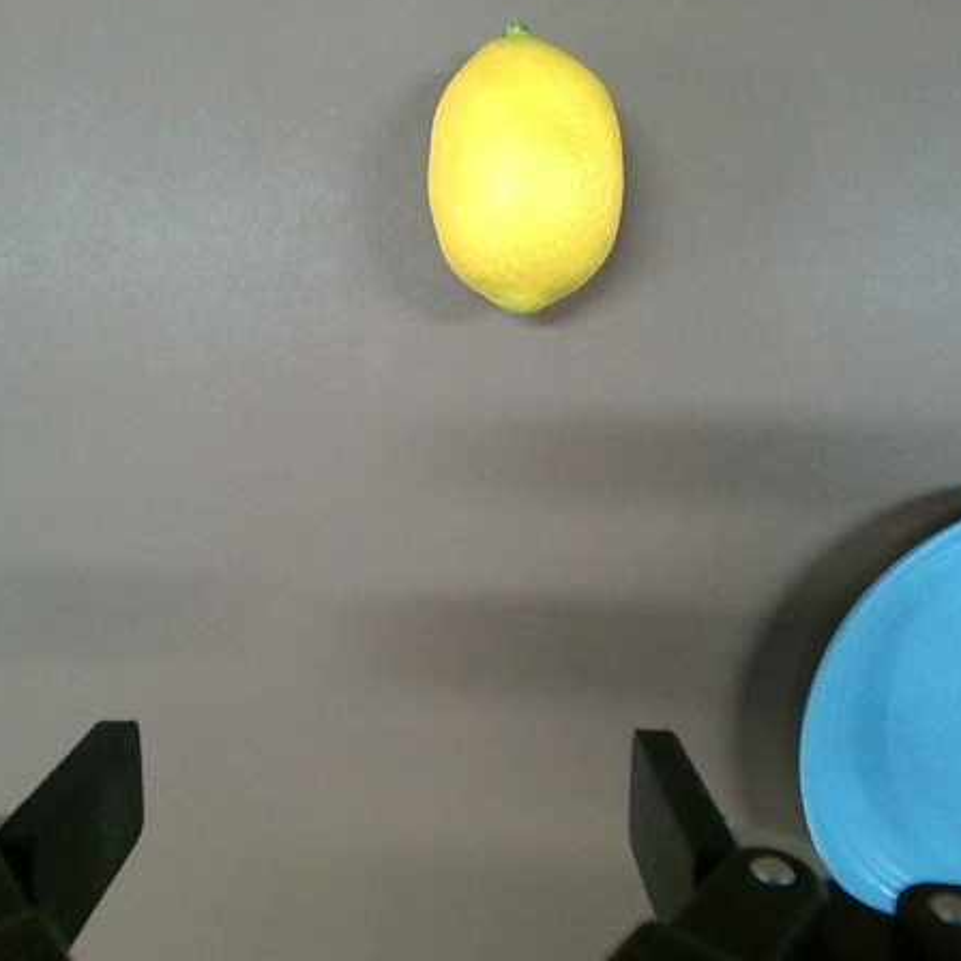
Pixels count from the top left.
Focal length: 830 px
[request] Give me the range from the camera to the lemon. Measure in cm. Number only.
[reply] 24.3
[request] I need the length of the lemon. Measure in cm. Number only.
[reply] 8.8
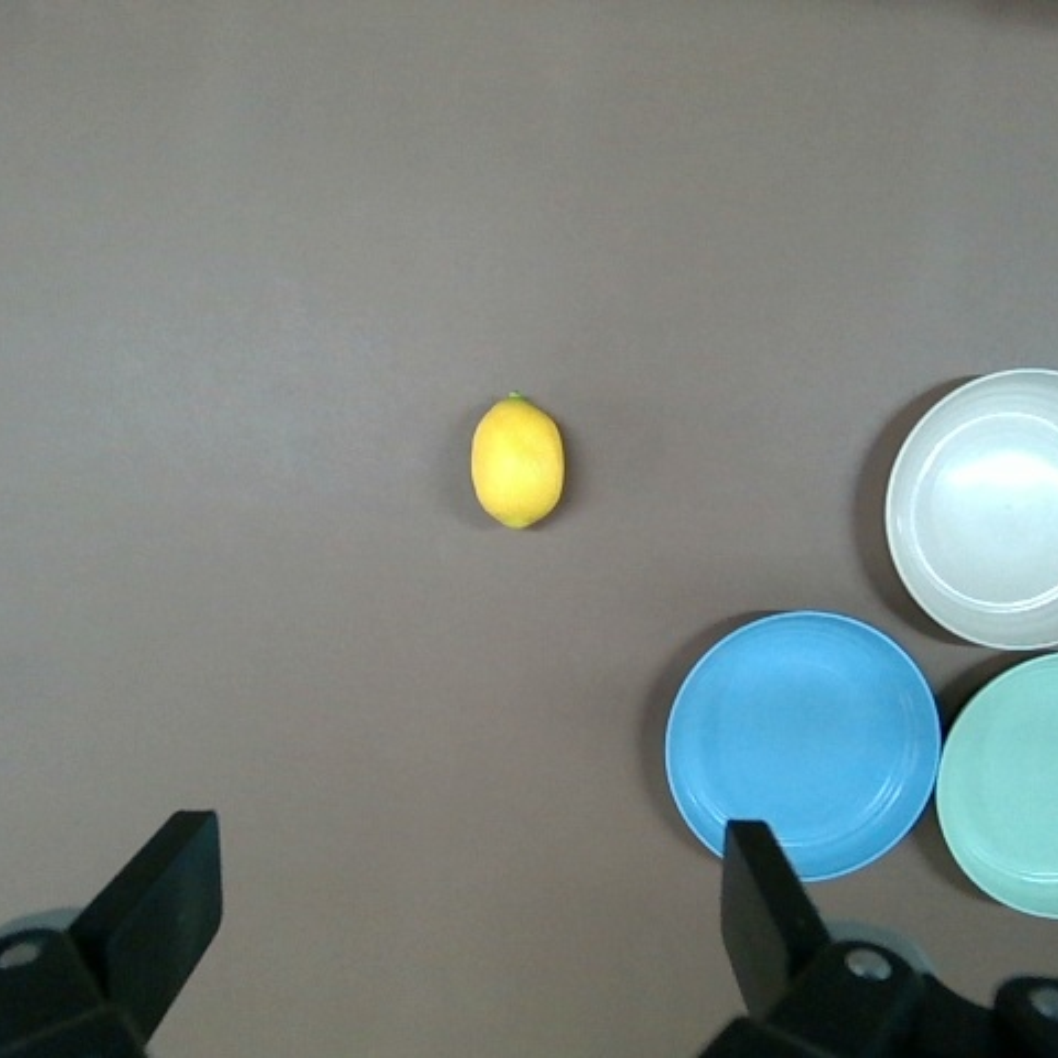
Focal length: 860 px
[request] Give me the range from the camera to the lemon. Measure in cm. Number only.
[reply] 56.1
